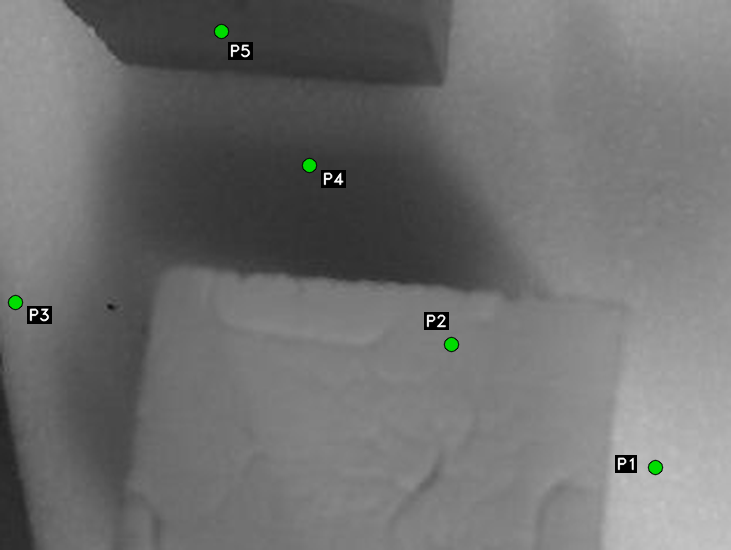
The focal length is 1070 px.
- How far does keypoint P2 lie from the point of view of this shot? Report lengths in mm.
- Roughly 127 millimetres
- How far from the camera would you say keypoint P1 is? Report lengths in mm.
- Roughly 182 millimetres
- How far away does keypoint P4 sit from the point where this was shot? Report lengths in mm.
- Roughly 197 millimetres
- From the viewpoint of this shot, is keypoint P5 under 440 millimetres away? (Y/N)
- Y
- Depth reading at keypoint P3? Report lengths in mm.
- Roughly 201 millimetres
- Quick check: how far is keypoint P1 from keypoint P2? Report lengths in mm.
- Roughly 72 millimetres
